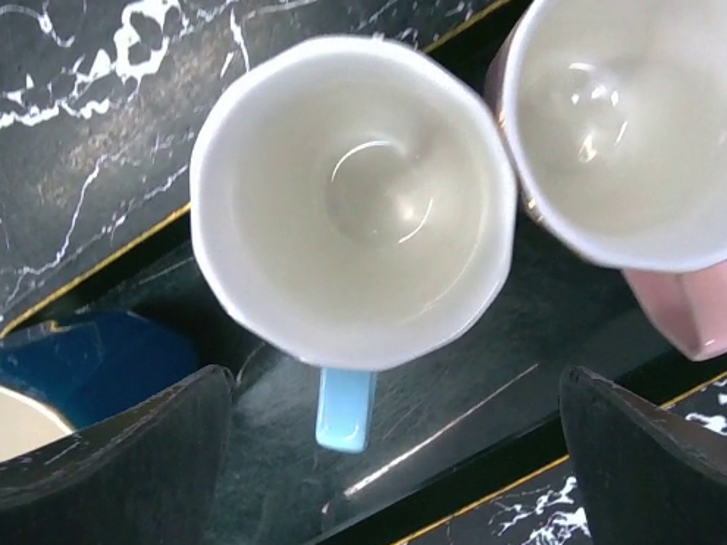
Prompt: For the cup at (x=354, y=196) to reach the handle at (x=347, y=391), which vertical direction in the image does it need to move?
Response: down

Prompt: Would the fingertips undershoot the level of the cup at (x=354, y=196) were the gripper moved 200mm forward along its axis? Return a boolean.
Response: false

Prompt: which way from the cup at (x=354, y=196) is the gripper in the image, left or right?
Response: right

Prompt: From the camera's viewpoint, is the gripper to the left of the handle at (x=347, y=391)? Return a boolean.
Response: false

